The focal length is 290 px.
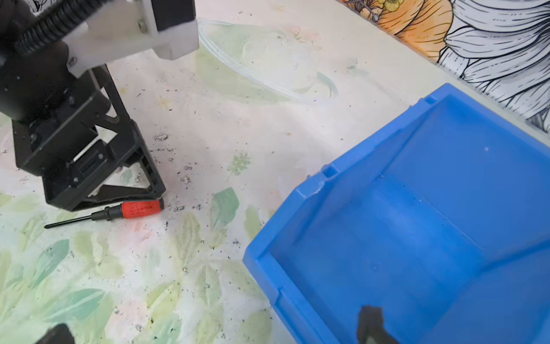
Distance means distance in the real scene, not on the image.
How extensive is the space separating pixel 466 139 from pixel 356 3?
0.452 metres

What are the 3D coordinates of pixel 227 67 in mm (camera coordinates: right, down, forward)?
(-78, -155, 449)

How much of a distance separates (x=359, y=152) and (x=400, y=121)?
0.057 metres

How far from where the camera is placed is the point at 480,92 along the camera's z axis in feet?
1.840

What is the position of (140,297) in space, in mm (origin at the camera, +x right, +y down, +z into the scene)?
(-125, 110, 246)

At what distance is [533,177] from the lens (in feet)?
0.955

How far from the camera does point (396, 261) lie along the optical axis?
32.5 centimetres

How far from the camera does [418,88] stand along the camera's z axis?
1.648ft

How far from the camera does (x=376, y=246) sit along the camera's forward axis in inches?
12.97

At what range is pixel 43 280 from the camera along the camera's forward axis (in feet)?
0.759

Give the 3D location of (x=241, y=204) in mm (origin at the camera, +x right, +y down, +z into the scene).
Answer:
(-40, 35, 321)

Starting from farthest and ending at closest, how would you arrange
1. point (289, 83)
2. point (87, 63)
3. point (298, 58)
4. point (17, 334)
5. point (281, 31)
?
point (281, 31)
point (298, 58)
point (289, 83)
point (17, 334)
point (87, 63)

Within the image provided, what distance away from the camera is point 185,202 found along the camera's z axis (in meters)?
0.307

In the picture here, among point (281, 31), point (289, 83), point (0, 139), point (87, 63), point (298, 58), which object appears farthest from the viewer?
point (281, 31)

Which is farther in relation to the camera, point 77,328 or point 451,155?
point 451,155

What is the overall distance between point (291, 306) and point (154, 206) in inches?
6.38

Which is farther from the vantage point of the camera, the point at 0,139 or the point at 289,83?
the point at 289,83

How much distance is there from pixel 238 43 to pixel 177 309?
40.3 cm

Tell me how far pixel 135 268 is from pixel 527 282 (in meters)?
0.316

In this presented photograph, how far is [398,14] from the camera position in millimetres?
599

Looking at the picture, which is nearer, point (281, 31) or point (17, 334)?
point (17, 334)

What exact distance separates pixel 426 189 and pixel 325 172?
7.42 inches

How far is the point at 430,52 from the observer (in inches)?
23.12
